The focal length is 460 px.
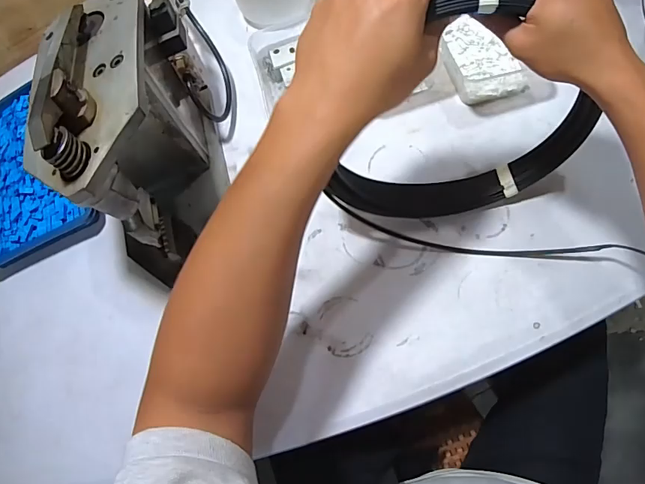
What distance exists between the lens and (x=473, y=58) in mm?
534

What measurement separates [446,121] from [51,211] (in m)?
0.554

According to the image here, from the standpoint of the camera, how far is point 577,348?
611 mm

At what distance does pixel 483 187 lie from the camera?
1.613 ft

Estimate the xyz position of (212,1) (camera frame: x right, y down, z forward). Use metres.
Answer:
(-0.196, -0.372, 0.660)

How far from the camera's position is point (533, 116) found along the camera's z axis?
1.692ft

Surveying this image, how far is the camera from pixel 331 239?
1.682ft

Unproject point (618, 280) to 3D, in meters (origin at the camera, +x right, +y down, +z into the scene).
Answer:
(0.313, 0.050, 0.423)

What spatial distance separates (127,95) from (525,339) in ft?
1.430

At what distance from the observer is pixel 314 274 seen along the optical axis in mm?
502

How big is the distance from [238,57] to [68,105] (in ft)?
1.193

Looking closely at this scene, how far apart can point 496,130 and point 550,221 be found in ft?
0.435

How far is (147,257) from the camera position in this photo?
0.533 metres

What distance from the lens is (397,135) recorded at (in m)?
0.544

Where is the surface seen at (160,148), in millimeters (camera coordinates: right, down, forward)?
(-185, -98, 490)

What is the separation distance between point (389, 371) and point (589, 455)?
349 millimetres

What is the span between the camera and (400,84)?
272 mm

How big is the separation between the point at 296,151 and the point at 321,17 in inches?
3.66
